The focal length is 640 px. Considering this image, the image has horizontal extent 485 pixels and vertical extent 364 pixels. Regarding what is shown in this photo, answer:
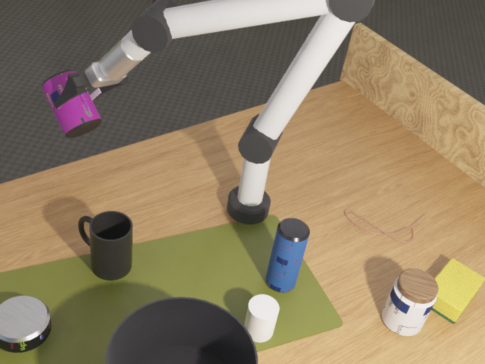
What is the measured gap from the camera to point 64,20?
319.1cm

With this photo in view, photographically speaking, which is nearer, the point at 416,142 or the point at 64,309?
the point at 64,309

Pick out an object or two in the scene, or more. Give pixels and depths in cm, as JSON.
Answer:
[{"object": "sponge", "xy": [455, 290], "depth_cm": 109.7}, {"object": "jar", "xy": [410, 302], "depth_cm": 100.6}]

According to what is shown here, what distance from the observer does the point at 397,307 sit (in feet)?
3.36

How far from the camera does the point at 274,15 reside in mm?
936

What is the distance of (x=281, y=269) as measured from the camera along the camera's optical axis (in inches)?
41.30

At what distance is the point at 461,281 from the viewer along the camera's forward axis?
43.86 inches

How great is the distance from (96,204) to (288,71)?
449 millimetres

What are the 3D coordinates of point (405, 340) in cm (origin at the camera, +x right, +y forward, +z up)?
(26.7, 105.1, -26.1)

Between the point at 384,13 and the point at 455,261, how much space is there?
2854 millimetres

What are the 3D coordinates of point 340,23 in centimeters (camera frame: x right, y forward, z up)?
(14.1, 91.9, 22.8)

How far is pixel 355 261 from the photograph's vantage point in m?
1.17

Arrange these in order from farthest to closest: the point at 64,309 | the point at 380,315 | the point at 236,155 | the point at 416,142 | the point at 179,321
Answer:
the point at 416,142
the point at 236,155
the point at 380,315
the point at 64,309
the point at 179,321

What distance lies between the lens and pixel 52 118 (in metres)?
2.59

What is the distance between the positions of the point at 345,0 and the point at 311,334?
0.52m

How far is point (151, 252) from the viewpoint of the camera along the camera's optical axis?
1120 millimetres

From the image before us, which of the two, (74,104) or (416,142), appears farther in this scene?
(416,142)

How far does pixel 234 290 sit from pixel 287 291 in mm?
90
